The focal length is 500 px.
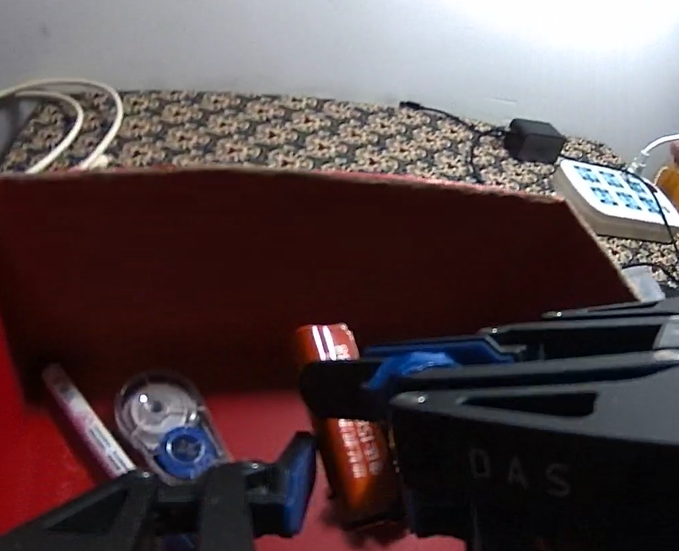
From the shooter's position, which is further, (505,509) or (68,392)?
(68,392)

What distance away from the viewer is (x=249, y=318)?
0.852 ft

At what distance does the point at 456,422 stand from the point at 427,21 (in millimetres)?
546

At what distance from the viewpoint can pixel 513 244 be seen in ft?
0.86

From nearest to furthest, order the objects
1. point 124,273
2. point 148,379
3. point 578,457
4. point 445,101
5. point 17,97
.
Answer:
point 578,457, point 124,273, point 148,379, point 17,97, point 445,101

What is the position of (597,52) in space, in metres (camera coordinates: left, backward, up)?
(-0.345, -0.572, 0.315)

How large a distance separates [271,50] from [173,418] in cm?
41.8

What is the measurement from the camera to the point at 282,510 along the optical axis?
9.8cm

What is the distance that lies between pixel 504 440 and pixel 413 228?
7.00 inches

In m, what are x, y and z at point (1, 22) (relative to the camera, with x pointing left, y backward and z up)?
(0.362, -0.390, 0.276)

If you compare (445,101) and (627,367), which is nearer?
(627,367)

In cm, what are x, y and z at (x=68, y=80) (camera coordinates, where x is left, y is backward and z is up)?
(29.6, -45.8, 21.7)

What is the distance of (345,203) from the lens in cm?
22.3

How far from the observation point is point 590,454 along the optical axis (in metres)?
0.06

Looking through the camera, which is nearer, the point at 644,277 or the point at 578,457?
the point at 578,457

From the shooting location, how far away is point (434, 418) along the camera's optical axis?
3.28 inches

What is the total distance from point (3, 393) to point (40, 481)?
50 mm

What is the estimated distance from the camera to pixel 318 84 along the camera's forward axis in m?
0.55

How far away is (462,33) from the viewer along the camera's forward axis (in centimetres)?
53.5

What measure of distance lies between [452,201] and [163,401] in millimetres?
177

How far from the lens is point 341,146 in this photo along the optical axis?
1.606ft

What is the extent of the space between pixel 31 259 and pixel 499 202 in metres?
0.23

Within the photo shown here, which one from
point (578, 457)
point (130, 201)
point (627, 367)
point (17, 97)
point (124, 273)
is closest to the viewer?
point (578, 457)
